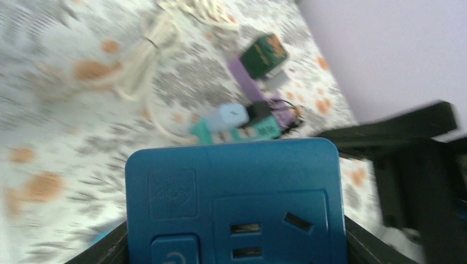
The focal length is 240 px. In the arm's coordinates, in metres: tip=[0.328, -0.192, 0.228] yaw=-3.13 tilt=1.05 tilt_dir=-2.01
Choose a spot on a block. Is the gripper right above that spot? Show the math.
Block: pixel (237, 198)
Where the gripper would land: (239, 217)
Offset right in the image ≈ -0.023 m
Offset up in the image ≈ 0.000 m
Image right, in the arm's axes = (cos(yaw), sin(yaw)) = (cos(-3.13), sin(-3.13)) = (-1.000, -0.012)
Image up, in the arm's axes = (-sin(yaw), cos(yaw)) = (0.012, -1.000)
Move = offset right * image right + offset up * image up = -0.023 * (-1.000, -0.012) + 0.000 * (0.012, -1.000) = (0.023, 0.000) m
New position = tip + move = (0.328, -0.192) + (0.023, 0.000) = (0.351, -0.192) m
Distance to move = sqrt(0.023^2 + 0.000^2) = 0.023 m
Lined up (within 0.02 m)? 0.023 >= 0.02, so no
